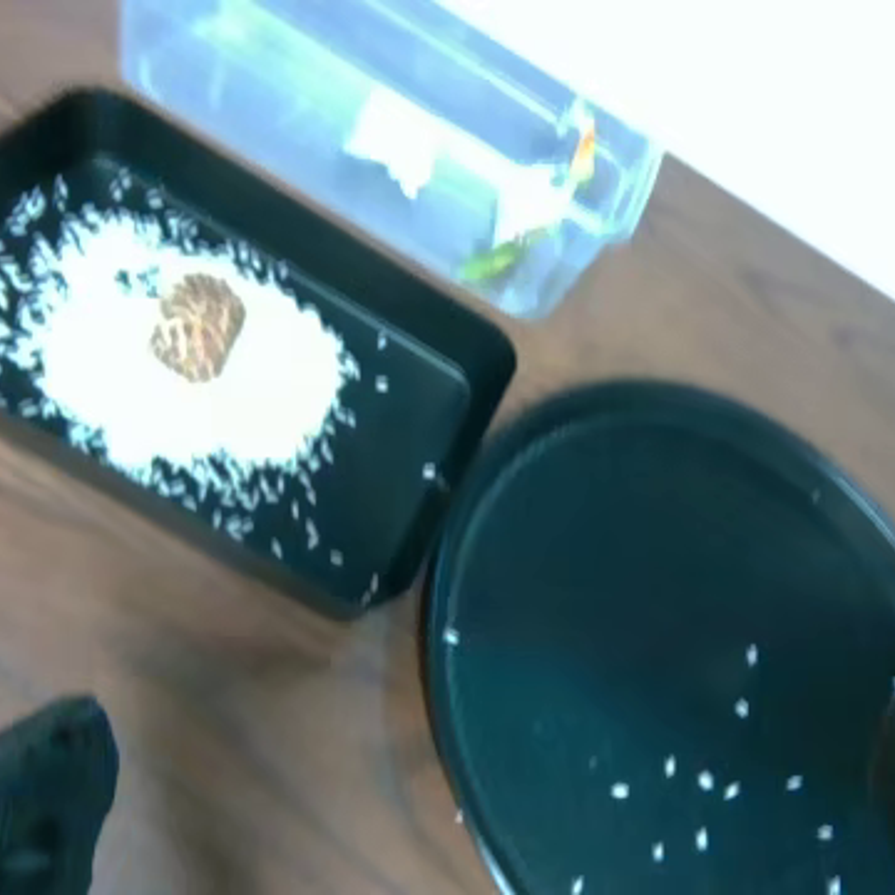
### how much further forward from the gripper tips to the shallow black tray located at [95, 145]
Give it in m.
0.388

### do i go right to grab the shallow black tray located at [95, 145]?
No

